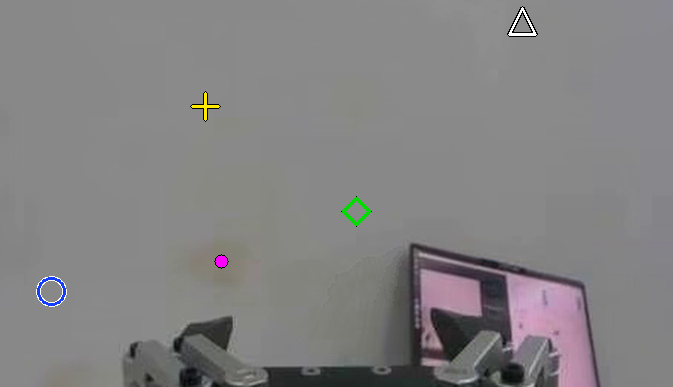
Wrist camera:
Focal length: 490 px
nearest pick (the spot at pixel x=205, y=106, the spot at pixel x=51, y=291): spot at pixel x=51, y=291
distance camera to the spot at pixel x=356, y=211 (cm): 75.6
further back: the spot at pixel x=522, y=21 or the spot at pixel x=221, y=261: spot at pixel x=522, y=21
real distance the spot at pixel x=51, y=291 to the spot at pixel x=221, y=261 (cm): 21.5
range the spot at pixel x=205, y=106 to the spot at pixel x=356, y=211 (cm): 27.3
